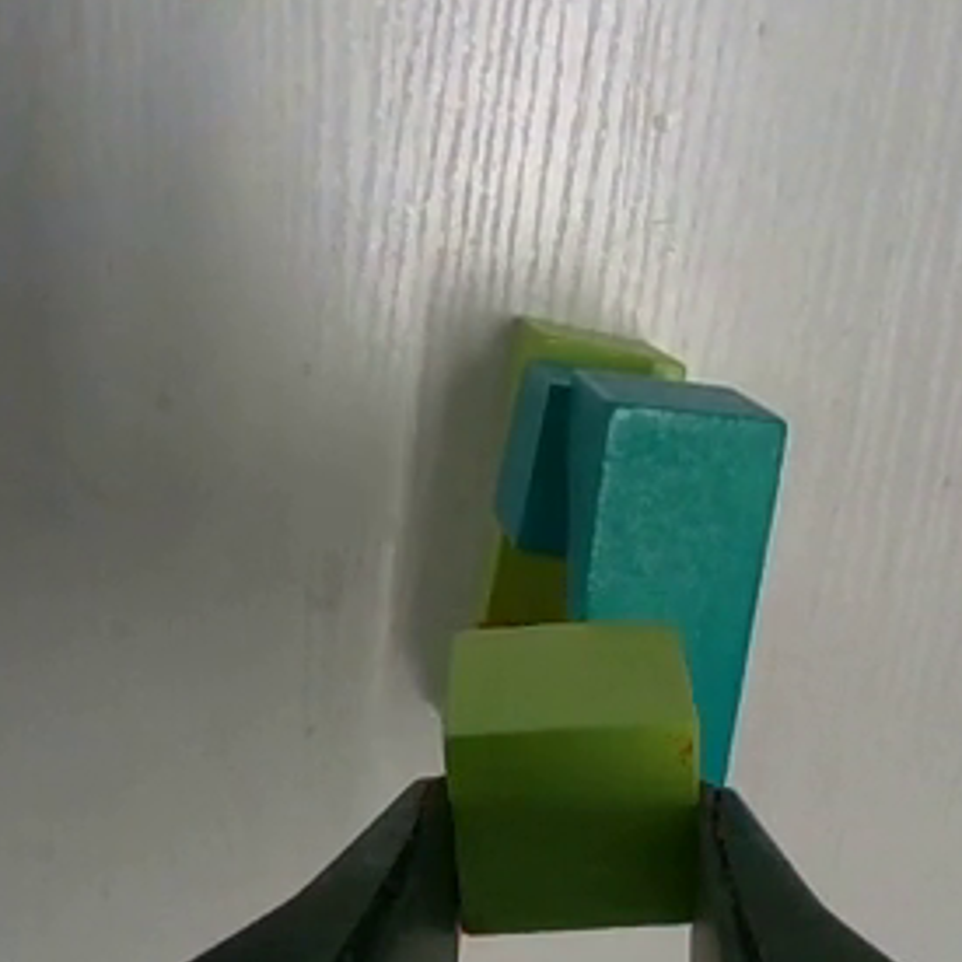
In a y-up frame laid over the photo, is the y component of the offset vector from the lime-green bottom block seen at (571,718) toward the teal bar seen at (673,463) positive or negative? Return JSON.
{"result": "positive"}
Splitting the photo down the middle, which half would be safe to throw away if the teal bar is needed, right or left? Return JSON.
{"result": "left"}
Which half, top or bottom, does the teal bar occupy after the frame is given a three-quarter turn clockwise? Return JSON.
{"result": "top"}
